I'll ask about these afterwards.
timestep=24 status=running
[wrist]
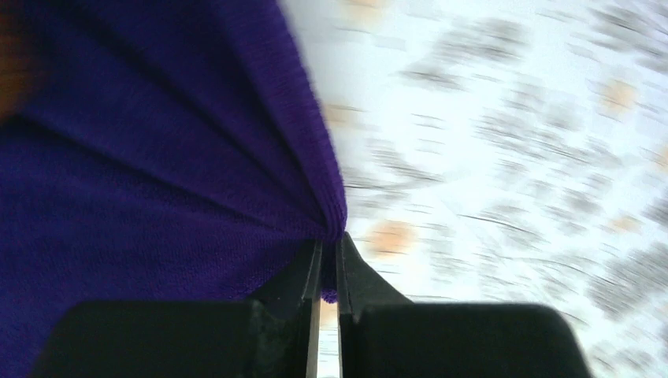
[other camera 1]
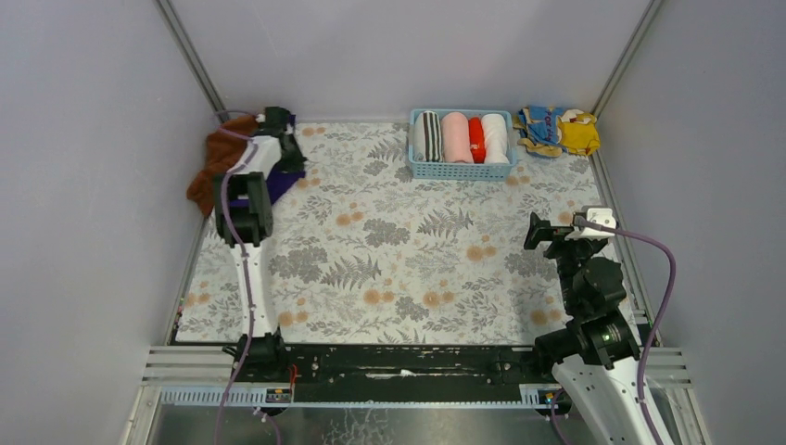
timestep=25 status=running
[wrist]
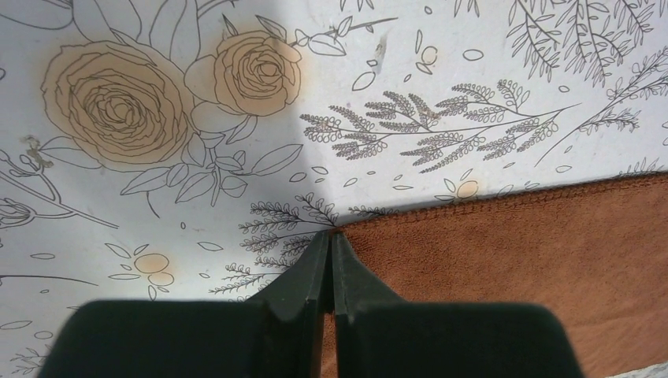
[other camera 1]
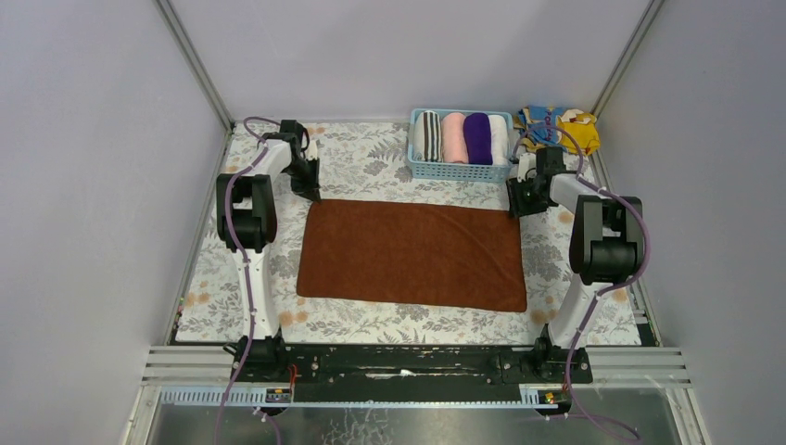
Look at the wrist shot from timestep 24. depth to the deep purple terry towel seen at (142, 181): 12 centimetres
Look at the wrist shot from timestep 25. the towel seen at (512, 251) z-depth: 19 centimetres
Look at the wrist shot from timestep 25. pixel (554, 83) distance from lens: 13 centimetres
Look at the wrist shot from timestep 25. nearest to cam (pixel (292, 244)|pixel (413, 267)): pixel (292, 244)
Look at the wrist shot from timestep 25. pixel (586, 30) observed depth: 12 centimetres
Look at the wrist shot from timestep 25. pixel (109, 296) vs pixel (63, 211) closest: pixel (63, 211)
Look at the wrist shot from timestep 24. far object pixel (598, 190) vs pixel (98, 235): pixel (598, 190)
